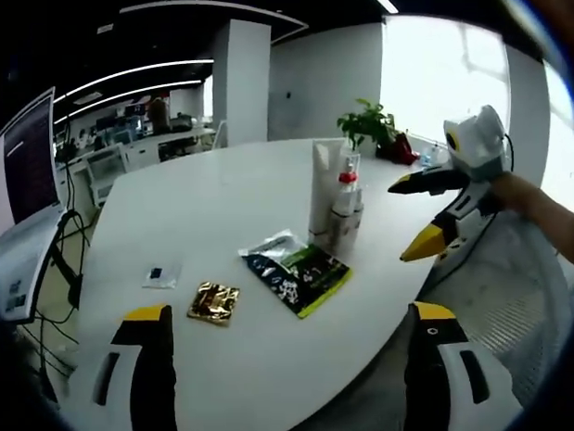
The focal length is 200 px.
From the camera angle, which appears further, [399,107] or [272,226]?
[399,107]

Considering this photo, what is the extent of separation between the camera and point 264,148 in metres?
1.107

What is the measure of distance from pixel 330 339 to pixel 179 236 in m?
0.337

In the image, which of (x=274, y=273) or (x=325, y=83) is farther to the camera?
(x=325, y=83)

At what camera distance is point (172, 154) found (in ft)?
9.548

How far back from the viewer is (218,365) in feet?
0.531

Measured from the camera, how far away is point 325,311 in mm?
235

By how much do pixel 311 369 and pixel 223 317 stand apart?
0.418 feet

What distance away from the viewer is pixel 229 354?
177mm

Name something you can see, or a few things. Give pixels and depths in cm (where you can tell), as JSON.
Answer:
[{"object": "white table", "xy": [211, 190], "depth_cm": 56.8}, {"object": "small clear packet", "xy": [160, 273]}, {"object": "small gold sachet", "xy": [214, 303], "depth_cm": 23.8}]

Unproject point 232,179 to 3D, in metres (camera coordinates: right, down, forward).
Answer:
(-0.188, -0.124, 0.649)

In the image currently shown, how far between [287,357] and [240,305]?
96 mm

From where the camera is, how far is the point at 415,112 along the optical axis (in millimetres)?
1768

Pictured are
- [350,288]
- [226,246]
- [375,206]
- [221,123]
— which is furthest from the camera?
[221,123]

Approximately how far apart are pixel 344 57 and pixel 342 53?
0.264ft

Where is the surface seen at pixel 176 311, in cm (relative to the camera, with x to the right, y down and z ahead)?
(-15.3, 13.3, 21.7)

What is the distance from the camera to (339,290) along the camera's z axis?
0.267 m

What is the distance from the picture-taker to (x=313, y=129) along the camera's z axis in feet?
9.746
